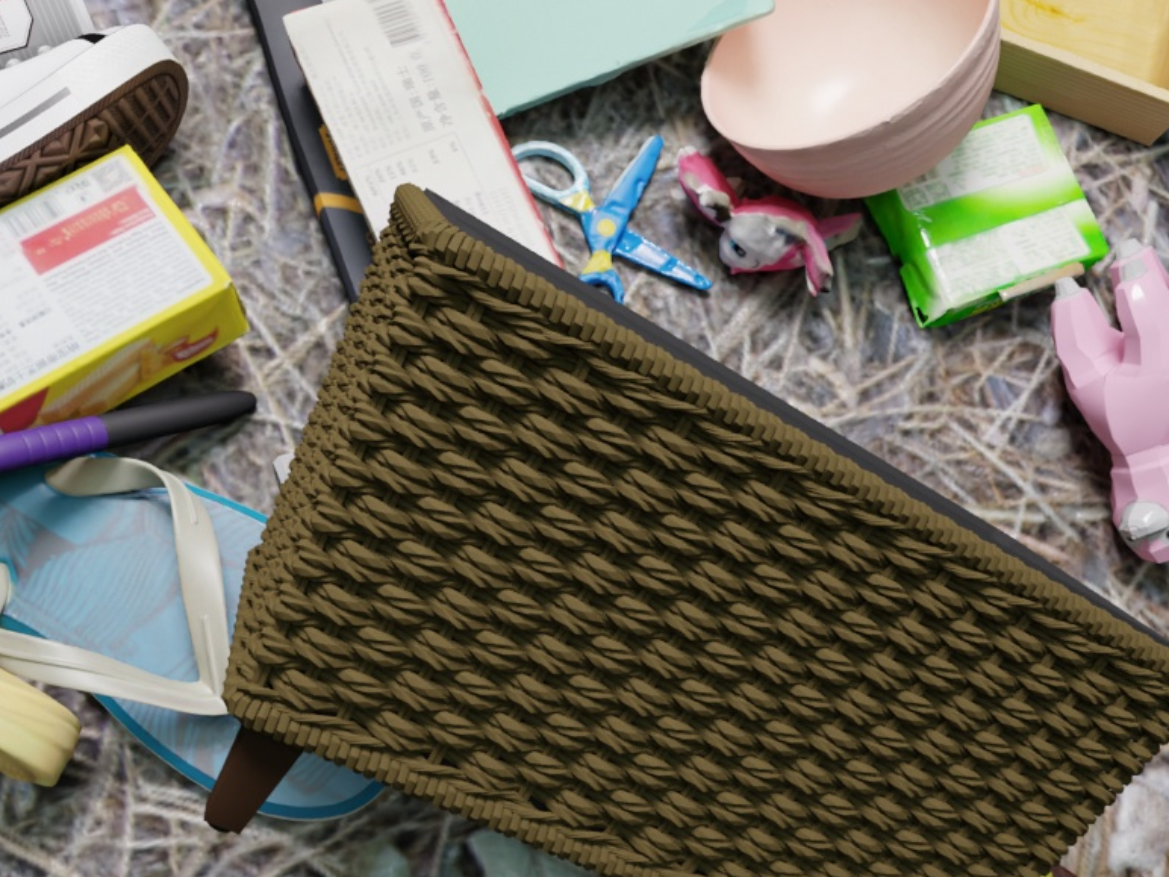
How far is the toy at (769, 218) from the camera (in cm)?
70.9
